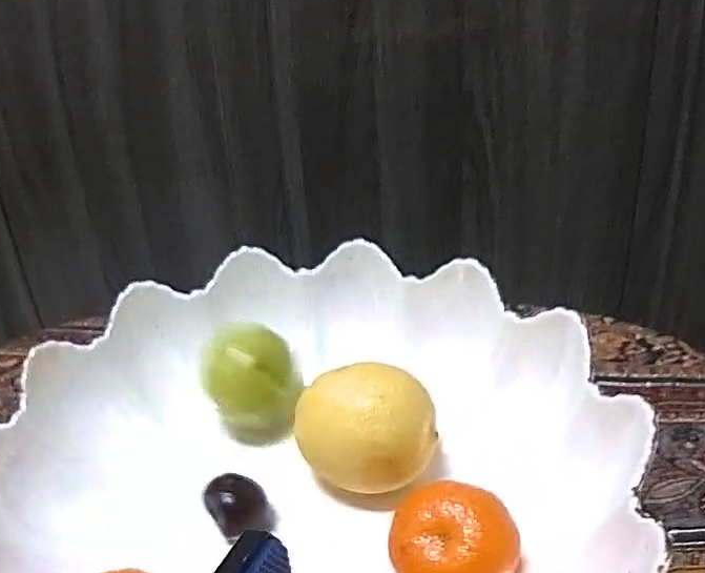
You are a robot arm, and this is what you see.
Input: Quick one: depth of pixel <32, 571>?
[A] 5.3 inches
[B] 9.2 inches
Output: B
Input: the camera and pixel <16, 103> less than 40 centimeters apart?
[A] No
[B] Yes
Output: A
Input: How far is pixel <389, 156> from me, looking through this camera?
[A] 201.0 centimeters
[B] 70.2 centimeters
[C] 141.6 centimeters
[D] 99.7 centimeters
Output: B
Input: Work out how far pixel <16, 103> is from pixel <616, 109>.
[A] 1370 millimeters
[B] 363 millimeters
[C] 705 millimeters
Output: C
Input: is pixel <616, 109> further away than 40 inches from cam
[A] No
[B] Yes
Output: A
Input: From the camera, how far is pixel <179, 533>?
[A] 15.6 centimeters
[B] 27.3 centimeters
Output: B
